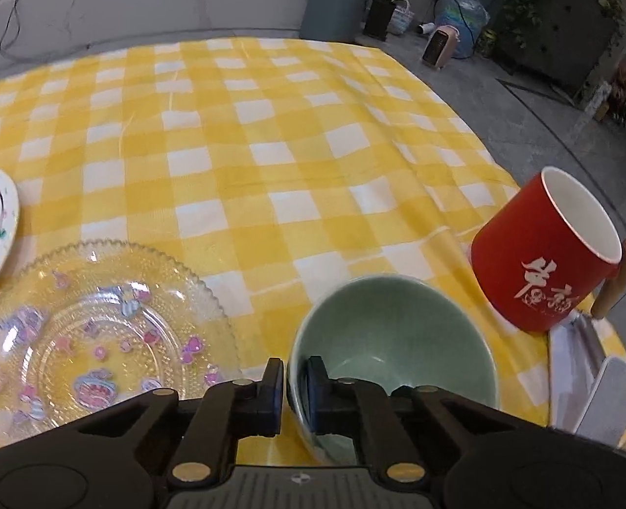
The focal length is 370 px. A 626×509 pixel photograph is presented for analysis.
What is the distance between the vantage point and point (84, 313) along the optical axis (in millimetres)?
168

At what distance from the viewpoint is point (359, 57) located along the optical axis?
445mm

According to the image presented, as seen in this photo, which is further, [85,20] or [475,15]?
[475,15]

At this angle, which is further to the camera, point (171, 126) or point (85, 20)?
point (85, 20)

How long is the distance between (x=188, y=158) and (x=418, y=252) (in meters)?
0.182

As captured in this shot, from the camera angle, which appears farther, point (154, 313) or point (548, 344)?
point (548, 344)

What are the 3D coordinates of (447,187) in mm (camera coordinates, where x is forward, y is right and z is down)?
(310, 121, -62)

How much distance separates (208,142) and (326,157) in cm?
9.5

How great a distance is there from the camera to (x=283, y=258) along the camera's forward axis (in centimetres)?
22.4

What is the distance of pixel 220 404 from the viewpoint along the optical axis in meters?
0.084

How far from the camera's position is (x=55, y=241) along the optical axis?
0.190 metres

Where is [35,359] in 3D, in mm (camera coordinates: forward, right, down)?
(144, -145, 53)

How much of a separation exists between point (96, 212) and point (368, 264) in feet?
0.604

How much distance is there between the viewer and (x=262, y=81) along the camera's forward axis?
0.341 m

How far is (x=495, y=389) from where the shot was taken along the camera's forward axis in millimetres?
138

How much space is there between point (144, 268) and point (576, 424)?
0.927 ft

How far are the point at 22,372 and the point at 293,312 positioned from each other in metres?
0.157

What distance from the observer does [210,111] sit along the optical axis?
29.4cm

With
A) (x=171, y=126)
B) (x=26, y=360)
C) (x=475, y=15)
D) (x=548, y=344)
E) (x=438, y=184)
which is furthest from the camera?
(x=475, y=15)

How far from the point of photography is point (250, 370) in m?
0.178

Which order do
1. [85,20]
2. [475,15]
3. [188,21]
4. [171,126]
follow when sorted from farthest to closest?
[475,15] → [188,21] → [85,20] → [171,126]

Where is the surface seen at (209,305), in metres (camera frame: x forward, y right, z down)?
(0.190, -0.056, 0.027)

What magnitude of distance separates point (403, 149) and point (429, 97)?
15.2cm
